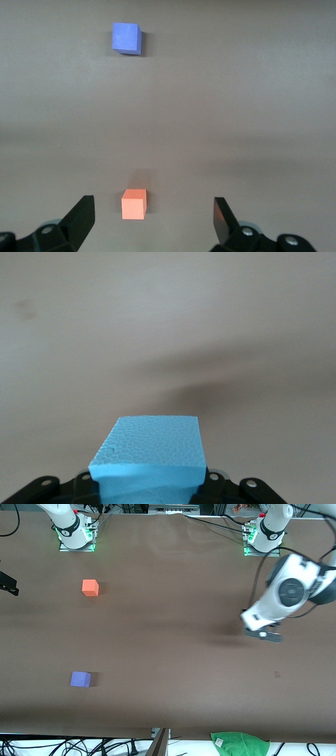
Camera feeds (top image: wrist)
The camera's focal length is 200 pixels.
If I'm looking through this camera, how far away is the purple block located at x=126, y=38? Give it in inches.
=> Around 19.0 in.
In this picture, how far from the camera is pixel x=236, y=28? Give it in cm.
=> Estimated at 52.9 cm.
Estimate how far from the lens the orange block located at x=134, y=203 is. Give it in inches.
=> 22.1 in, roughly.
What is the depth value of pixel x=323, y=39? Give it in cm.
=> It's about 52.9 cm away.
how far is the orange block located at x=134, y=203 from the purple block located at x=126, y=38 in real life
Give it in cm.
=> Best guess: 43.2 cm.
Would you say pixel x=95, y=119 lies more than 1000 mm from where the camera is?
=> No
